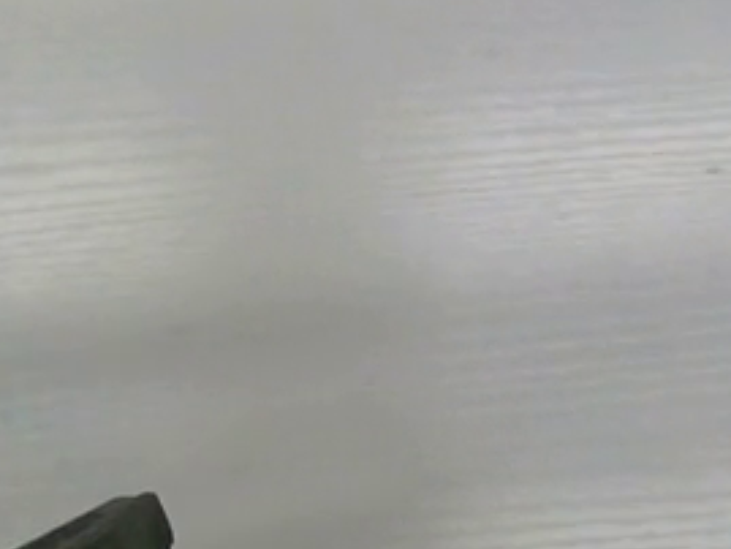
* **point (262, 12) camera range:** 0.24 metres
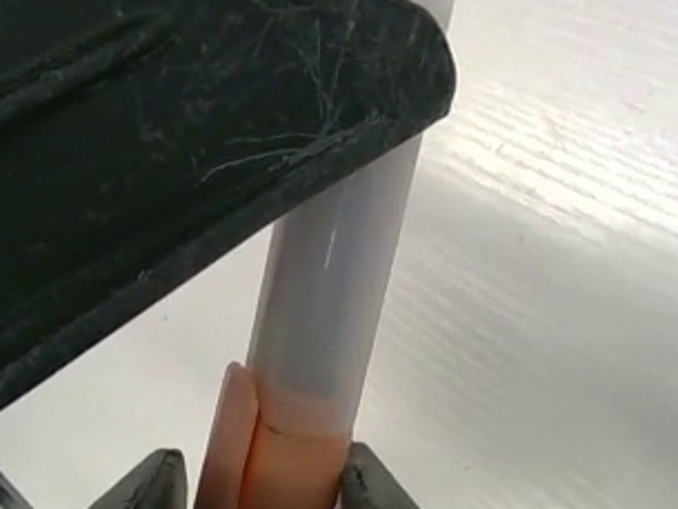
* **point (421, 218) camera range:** 0.28 metres
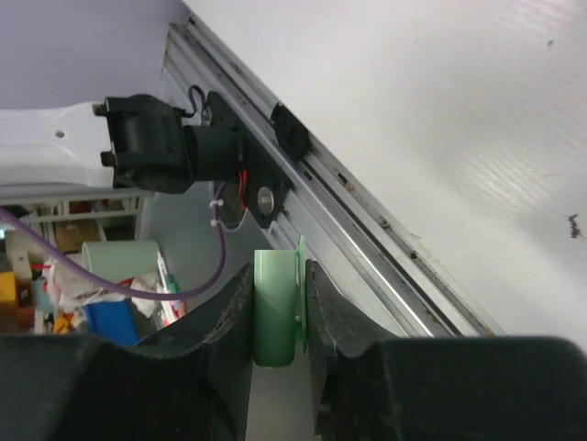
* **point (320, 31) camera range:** 0.31 metres
